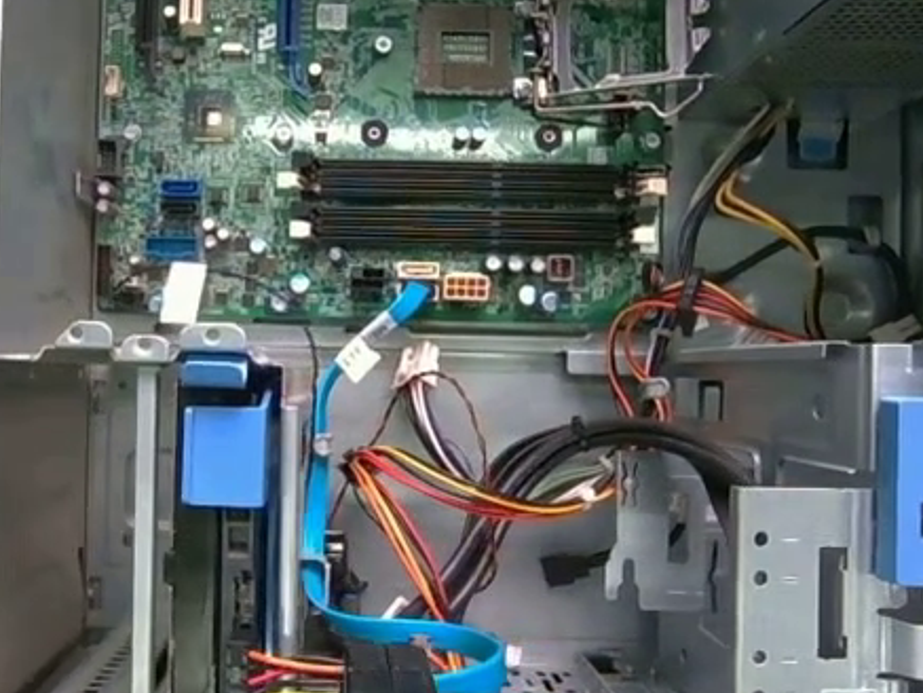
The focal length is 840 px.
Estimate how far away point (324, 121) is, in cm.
36.0
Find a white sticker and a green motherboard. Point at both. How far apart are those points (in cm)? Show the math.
White sticker: pixel (360, 356), depth ~ 30.9 cm
Green motherboard: pixel (326, 132), depth ~ 36.0 cm
Difference in the image plane ~ 9.7 cm
Depth difference = 36.0 - 30.9 = 5.1 cm
Distance = sqrt(difference in the image plane**2 + depth difference**2) = sqrt(9.7**2 + 5.1**2) = 11.0 cm
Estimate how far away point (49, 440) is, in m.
0.322
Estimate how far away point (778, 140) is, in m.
0.364
